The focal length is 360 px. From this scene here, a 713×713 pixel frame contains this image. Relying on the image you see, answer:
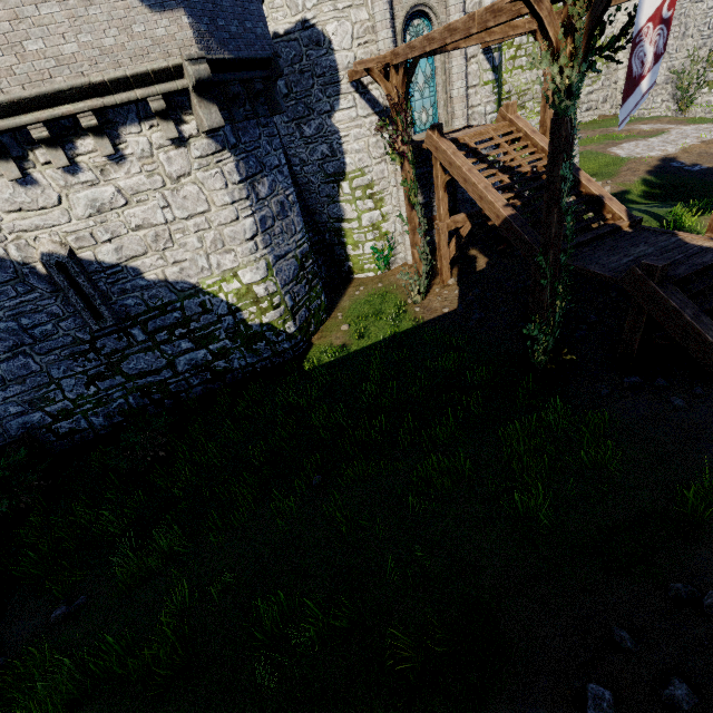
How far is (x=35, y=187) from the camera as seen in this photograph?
830 cm

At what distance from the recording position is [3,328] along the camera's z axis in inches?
369

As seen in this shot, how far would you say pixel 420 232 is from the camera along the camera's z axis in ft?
42.3

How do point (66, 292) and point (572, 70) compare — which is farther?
point (66, 292)

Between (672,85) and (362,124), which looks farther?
(672,85)

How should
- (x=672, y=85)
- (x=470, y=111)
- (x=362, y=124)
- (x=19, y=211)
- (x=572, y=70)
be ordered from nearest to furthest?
1. (x=572, y=70)
2. (x=19, y=211)
3. (x=362, y=124)
4. (x=470, y=111)
5. (x=672, y=85)

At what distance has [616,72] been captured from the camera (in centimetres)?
2931

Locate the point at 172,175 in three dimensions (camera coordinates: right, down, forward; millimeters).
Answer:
(-4731, -4646, 9148)

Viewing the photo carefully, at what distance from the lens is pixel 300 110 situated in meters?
14.0

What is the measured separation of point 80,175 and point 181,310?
155 inches

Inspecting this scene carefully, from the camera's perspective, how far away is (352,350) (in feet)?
41.2

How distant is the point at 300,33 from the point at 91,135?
864cm

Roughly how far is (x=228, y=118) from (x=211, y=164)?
4.37 feet

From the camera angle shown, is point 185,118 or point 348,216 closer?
point 185,118

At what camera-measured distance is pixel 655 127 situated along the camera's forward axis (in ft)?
79.5

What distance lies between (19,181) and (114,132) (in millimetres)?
2389

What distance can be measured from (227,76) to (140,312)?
6.65 m

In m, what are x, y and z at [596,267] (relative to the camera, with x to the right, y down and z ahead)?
(5.87, -2.16, 8.71)

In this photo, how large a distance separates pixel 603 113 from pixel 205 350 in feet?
123

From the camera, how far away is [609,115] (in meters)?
30.1

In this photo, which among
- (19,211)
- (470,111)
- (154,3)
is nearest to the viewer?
(154,3)

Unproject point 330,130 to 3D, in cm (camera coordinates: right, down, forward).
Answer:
(-103, -889, 1405)

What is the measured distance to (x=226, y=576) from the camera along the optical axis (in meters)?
6.06
